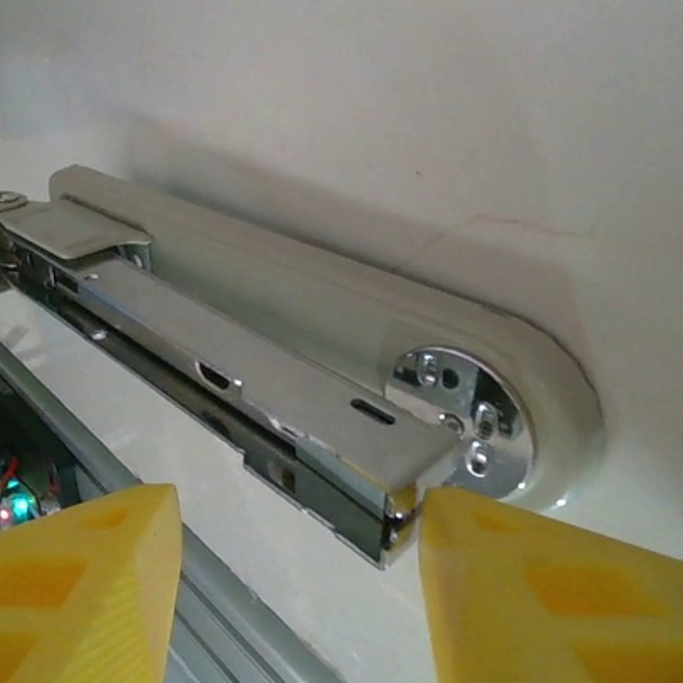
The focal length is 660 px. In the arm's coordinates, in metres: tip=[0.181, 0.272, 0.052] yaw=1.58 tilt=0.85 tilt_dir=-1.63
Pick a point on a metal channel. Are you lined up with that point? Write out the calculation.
Metal channel: at (230, 640)
Spot straight below the gripper: (337, 493)
Gap right in the picture ≈ -0.088 m
Gap up in the picture ≈ -0.151 m
Picture right, in the arm's axes = (cos(yaw), sin(yaw)) = (cos(1.58), sin(1.58)) = (-0.009, 1.000)
Picture up, in the arm's axes = (-sin(yaw), cos(yaw)) = (-1.000, -0.009)
Move = gap right × picture right + gap up × picture up = -0.088 × (-0.009, 1.000) + (-0.151) × (-1.000, -0.009) = (0.152, -0.087) m
Goal = tip + move = (0.181, 0.272) + (0.152, -0.087) = (0.333, 0.185) m
Length of the move = √(0.152² + (-0.087)²) = 0.175 m
Lined up (within 0.02 m)? 0.175 ≥ 0.02, so no
